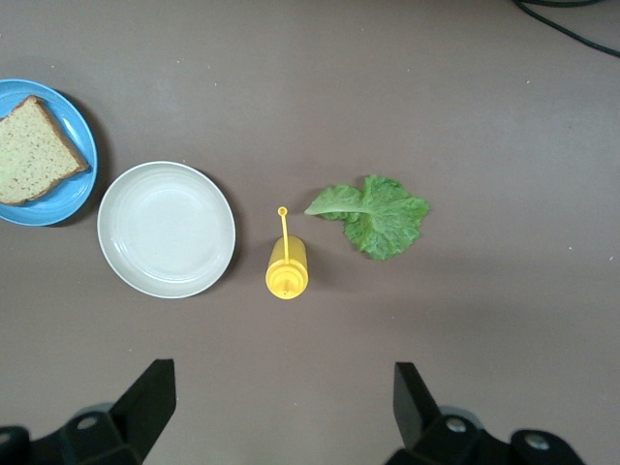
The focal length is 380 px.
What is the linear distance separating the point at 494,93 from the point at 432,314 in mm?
331

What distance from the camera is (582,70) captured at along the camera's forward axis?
19.99 inches

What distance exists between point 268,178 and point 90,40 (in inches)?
12.05

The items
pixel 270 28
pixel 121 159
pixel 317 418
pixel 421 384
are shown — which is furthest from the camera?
pixel 317 418

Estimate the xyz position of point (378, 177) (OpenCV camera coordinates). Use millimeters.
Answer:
(94, -81, 538)

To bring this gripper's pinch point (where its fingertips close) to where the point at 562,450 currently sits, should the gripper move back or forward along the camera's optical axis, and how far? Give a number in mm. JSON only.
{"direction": "back", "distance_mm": 72}

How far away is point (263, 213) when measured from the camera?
551mm

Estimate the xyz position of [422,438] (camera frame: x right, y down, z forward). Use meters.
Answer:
(0.030, 0.055, 0.101)

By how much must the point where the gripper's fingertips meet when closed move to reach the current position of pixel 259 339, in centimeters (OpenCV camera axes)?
(-7.3, 10.6, 42.4)

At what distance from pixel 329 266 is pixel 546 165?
345mm

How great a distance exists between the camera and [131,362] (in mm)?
598

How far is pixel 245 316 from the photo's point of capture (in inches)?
22.88

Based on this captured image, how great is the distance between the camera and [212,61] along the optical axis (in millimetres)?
511

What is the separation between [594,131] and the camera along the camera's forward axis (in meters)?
0.522

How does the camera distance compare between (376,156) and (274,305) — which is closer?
(376,156)

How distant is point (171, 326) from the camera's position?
0.586 meters

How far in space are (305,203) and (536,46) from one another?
380 mm

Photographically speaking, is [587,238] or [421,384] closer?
[421,384]

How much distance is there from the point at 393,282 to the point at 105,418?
19.48 inches

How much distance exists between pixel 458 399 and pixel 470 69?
1.652 feet

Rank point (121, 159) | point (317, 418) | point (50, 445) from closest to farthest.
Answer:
point (50, 445) → point (121, 159) → point (317, 418)

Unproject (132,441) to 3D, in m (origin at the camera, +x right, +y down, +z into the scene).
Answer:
(-0.056, 0.064, 0.115)

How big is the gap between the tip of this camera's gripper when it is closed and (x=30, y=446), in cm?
9.1

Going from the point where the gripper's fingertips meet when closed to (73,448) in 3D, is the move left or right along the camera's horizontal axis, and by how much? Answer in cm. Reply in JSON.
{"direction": "left", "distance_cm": 5.1}

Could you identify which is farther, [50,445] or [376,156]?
[376,156]

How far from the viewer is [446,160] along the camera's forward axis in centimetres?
53.4

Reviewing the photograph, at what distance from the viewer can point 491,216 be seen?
0.547 m
